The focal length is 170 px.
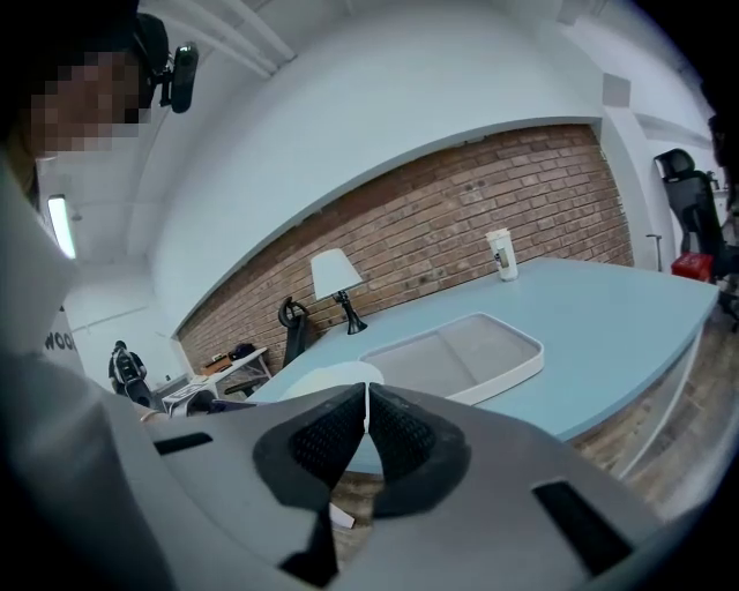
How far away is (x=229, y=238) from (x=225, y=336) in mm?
1127

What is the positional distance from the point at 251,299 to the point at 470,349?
5.083ft

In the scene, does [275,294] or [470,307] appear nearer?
[470,307]

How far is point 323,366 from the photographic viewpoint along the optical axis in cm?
53.0

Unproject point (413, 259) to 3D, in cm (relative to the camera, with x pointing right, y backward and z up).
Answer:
(22.9, -88.8, 20.0)

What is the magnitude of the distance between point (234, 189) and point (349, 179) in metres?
0.916

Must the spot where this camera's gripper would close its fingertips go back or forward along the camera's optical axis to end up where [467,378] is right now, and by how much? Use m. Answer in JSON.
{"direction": "forward", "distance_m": 0.124}

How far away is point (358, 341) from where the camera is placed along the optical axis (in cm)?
64.4

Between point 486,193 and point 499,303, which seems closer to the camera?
point 499,303

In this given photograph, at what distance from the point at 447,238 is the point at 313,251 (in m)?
0.774

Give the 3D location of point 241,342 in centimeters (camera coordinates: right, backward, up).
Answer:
(-126.4, -147.1, -44.4)

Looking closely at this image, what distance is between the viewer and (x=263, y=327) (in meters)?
1.317

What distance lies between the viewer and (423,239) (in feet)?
2.796

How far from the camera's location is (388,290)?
0.961 m

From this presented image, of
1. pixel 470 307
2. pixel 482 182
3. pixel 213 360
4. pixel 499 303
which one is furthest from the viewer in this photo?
pixel 213 360

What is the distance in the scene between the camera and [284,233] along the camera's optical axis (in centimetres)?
106.2

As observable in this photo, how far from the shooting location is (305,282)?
1.102 m

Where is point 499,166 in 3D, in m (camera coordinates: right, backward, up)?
(0.661, -0.646, 0.668)

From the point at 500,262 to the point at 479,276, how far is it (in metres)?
0.255

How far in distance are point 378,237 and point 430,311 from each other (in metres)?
0.499

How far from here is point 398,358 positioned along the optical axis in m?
0.379

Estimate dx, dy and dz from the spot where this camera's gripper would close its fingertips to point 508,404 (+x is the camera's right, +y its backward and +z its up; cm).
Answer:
(18.4, -6.1, -8.4)

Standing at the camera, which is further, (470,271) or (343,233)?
(343,233)

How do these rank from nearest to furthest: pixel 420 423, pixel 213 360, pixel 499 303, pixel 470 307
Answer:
pixel 420 423 < pixel 499 303 < pixel 470 307 < pixel 213 360

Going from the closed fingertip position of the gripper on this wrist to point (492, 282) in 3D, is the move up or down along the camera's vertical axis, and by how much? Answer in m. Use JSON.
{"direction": "up", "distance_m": 0.117}

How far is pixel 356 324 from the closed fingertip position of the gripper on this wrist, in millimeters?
670

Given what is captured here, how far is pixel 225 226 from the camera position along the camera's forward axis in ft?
3.436
